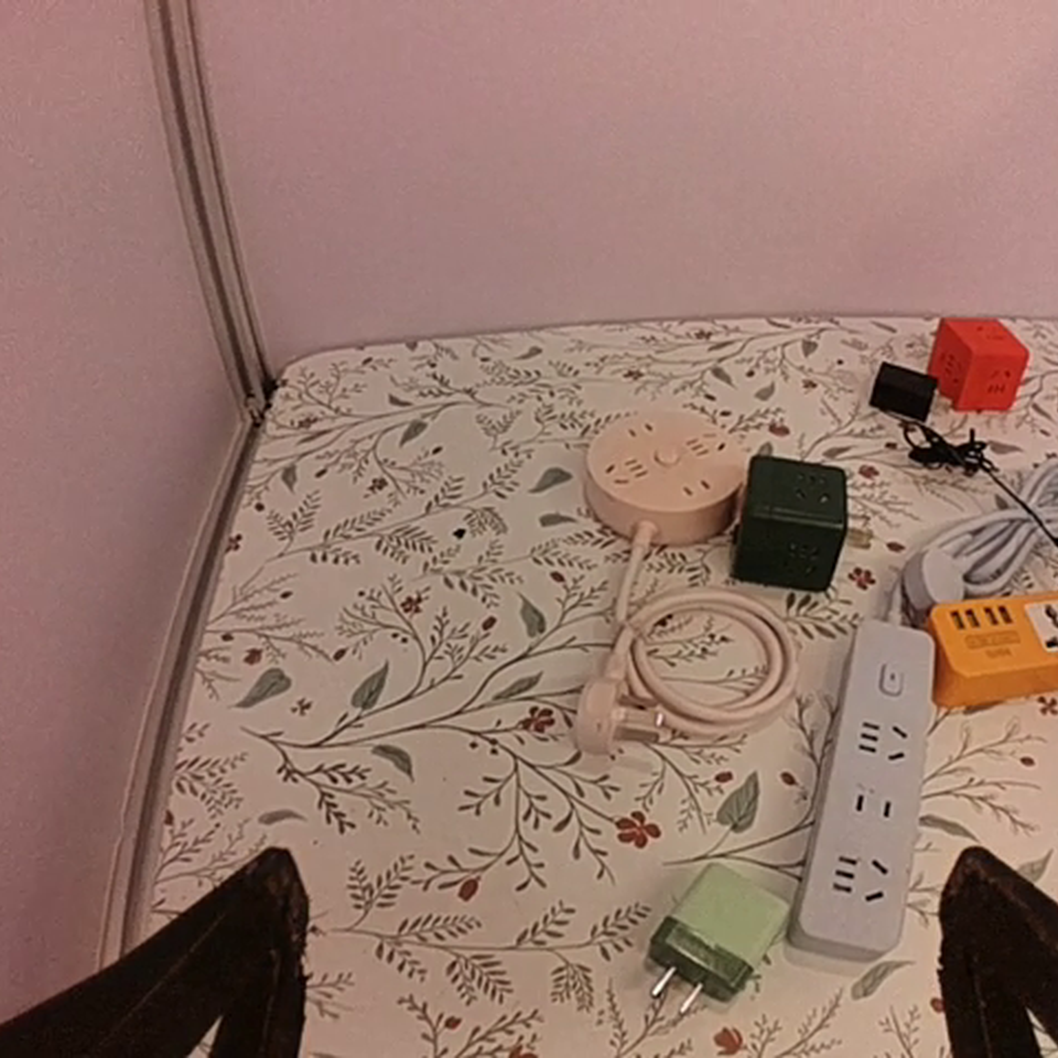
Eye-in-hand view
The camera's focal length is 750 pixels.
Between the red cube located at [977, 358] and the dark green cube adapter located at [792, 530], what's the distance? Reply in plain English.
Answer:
Best guess: 27 cm.
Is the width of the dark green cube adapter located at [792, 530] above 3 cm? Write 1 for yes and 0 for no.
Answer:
1
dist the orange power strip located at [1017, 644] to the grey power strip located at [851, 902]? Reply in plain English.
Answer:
approx 17 cm
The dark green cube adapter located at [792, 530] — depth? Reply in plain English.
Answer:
Close to 40 cm.
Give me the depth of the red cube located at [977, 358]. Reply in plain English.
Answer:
I'd estimate 54 cm.
